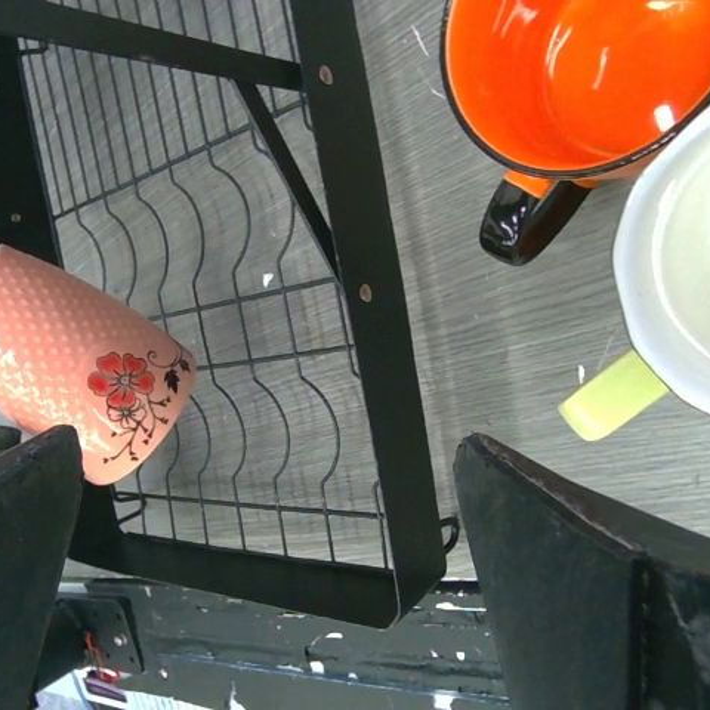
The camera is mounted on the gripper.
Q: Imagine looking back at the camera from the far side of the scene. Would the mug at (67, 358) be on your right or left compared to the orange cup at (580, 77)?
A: right
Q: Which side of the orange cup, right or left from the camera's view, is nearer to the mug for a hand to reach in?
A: left
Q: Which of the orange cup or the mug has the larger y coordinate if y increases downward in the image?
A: the mug
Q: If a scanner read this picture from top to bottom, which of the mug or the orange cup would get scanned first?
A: the orange cup
